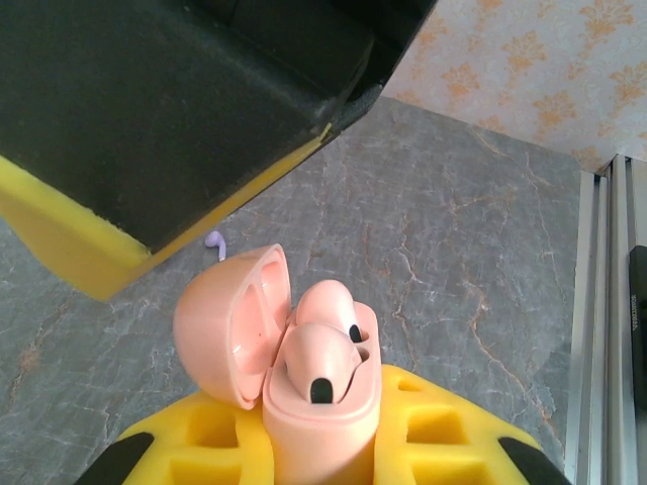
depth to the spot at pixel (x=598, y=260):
425 millimeters.
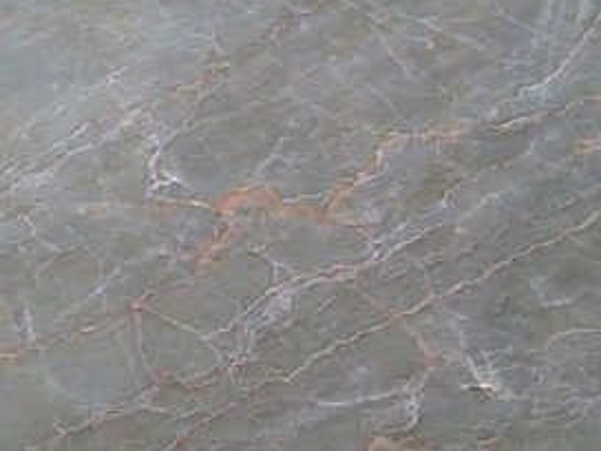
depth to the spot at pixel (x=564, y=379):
187 millimeters.
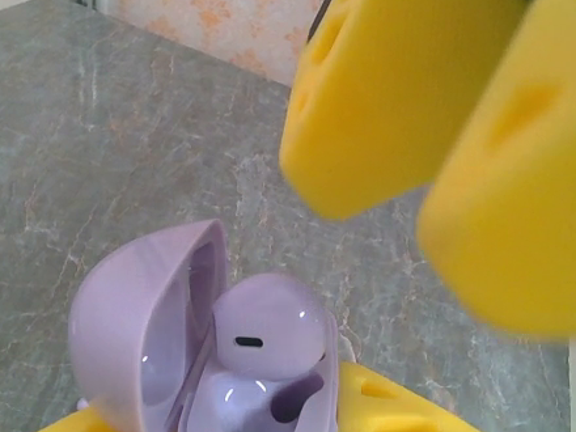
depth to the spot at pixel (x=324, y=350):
79 millimeters.
